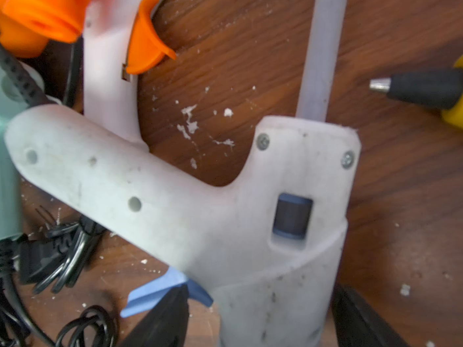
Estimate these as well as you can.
Left or right: which way must the jaws travel to line up with the white glue gun at (234, 221)? -> left
Teleop check: in the wrist view, should I jog up or down to line up with the white glue gun at (234, 221), and how far? Report lengths in cm. -> up: 3.6 cm
Looking at this photo, what's the depth of the white glue gun at (234, 221)? Report lengths in cm. -> approx. 8.3 cm
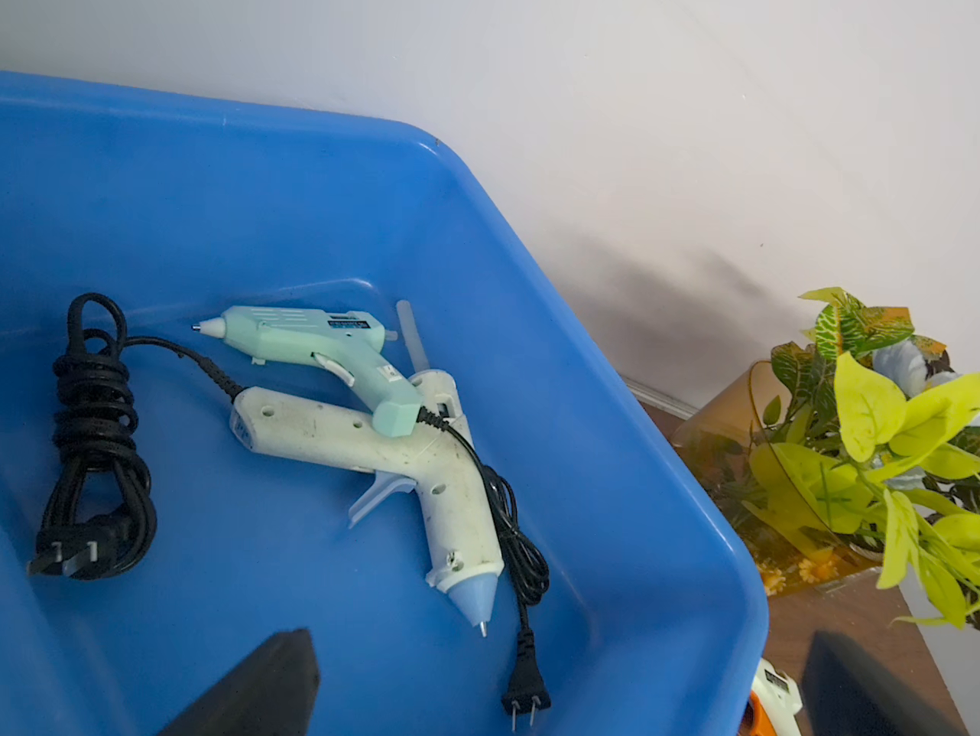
Left or right: which way must the jaws travel to line up with the mint gun at (308, 344)? -> left
Looking at this photo, what's the depth of the mint gun at (308, 344)? Report lengths in cm. -> approx. 32.9 cm
